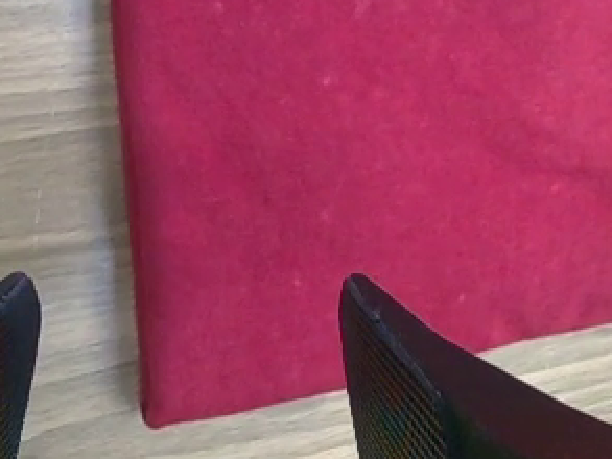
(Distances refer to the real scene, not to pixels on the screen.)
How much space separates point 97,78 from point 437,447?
12.8 cm

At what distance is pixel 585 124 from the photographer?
23.6 centimetres

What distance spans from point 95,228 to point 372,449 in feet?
0.325

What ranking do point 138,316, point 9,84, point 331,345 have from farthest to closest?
point 331,345 → point 138,316 → point 9,84

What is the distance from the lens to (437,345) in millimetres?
110

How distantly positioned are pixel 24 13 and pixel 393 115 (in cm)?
9.3

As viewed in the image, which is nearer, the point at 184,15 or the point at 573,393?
the point at 184,15

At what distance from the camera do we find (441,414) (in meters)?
0.087

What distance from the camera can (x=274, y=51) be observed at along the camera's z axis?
0.623ft

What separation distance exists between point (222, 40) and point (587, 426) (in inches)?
4.94

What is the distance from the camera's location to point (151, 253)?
19.0cm

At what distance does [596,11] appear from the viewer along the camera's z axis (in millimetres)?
226

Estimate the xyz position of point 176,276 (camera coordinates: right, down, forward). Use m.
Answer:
(-0.031, 0.011, 0.194)

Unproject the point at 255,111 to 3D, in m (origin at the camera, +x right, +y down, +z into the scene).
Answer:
(-0.012, -0.028, 0.192)

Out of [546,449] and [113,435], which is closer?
[546,449]

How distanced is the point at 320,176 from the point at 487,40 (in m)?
0.057

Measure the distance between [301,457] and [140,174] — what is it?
103 millimetres

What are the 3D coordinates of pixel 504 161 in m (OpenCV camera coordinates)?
(0.053, -0.019, 0.228)

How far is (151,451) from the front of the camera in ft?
0.714

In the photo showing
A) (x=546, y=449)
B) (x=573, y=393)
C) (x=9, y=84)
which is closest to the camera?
(x=546, y=449)

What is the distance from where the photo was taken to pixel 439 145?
218 mm

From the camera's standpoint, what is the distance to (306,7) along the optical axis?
0.625 feet

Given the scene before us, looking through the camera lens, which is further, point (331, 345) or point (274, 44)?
point (331, 345)
